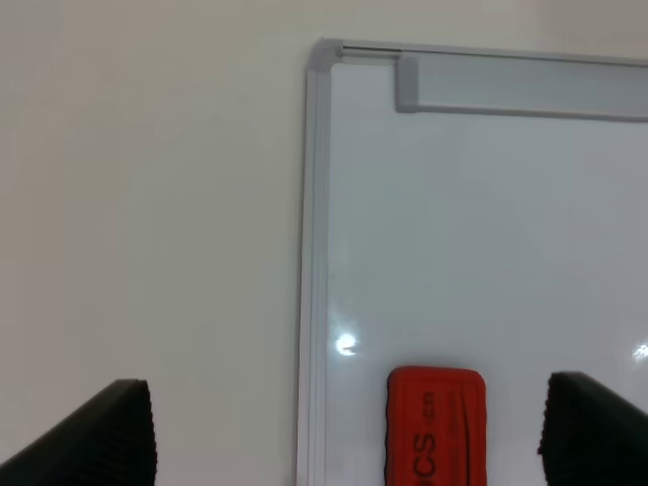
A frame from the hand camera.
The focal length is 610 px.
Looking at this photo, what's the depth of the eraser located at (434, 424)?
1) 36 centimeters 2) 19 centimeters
1)
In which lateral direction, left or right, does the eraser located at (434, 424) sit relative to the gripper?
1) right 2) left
1)
